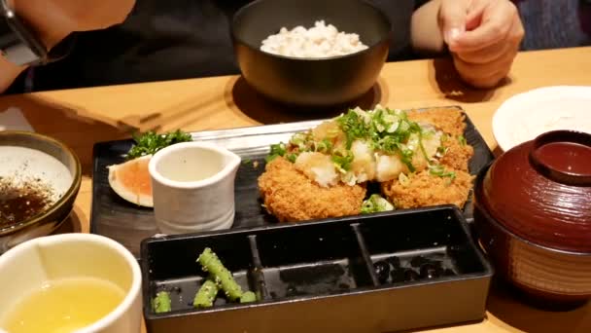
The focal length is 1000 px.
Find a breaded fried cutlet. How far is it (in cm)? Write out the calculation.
Position in the image: (305, 195)
Edge pixels: (259, 184), (361, 206)
Size in the image = sqrt((361 - 259)**2 + (206 - 184)**2) = 104 px
Physical size ~ 7.3 cm
Distance from the camera = focal length * physical size / size in the image = 1000 * 7.3 / 104 = 70.2 cm
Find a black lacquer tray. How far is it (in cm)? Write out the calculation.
Position in the image: (248, 195)
Edge pixels: (93, 201), (481, 136)
Size in the image = sqrt((481 - 93)**2 + (201 - 136)**2) = 393 px
Physical size ~ 29.3 cm
Distance from the camera = focal length * physical size / size in the image = 1000 * 29.3 / 393 = 74.6 cm
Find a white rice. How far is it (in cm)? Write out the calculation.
Position in the image: (313, 42)
Edge pixels: (262, 42), (366, 46)
Size in the image = sqrt((366 - 262)**2 + (46 - 42)**2) = 104 px
Physical size ~ 8.8 cm
Distance from the camera = focal length * physical size / size in the image = 1000 * 8.8 / 104 = 84.6 cm
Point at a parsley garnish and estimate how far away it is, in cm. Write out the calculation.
Position in the image: (155, 142)
Edge pixels: (127, 152), (189, 133)
Size in the image = sqrt((189 - 127)**2 + (152 - 133)**2) = 65 px
Physical size ~ 4.9 cm
Distance from the camera = focal length * physical size / size in the image = 1000 * 4.9 / 65 = 75.4 cm
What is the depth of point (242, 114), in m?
0.843
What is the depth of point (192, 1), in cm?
88.9
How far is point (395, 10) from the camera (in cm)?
93.7
